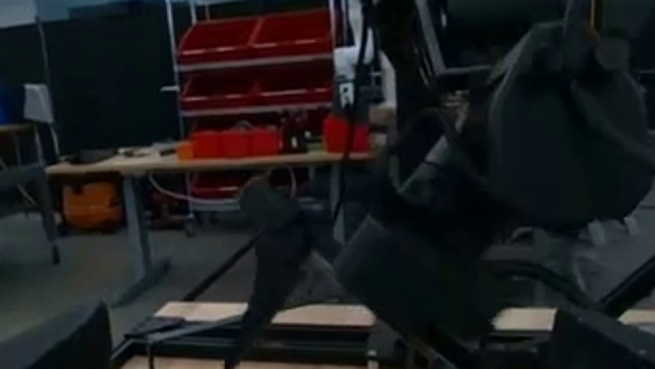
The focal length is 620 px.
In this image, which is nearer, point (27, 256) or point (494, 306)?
point (494, 306)

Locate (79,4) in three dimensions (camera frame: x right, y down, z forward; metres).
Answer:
(-2.202, -1.586, 5.502)

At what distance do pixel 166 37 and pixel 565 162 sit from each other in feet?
16.449

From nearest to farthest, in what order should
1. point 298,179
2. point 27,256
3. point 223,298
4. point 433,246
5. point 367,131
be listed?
point 433,246, point 367,131, point 223,298, point 298,179, point 27,256

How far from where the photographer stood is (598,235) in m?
3.339

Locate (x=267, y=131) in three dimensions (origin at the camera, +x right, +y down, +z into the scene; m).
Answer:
(-0.325, -0.279, 3.369)

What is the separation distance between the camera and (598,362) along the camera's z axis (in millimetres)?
97

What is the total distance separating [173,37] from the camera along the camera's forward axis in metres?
4.905

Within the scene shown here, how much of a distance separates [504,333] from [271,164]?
101.48 inches

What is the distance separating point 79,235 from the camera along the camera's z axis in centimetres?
509.9

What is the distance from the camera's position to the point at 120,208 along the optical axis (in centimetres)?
514.8

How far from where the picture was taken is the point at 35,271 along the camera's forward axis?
4176mm

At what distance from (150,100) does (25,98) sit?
100.9cm

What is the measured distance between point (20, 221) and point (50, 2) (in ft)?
6.509

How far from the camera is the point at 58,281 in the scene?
155.34 inches

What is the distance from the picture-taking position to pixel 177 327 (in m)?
0.816

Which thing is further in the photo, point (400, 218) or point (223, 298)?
point (223, 298)

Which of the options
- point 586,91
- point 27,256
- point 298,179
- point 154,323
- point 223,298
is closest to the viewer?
point 586,91

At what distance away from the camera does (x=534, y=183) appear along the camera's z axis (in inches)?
9.38

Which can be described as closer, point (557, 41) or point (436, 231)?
point (557, 41)

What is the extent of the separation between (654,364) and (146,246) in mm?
3804

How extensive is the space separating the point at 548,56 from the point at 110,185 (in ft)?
17.347

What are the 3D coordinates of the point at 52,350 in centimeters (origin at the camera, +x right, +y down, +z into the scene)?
(-3.7, 2.2, 7.9)
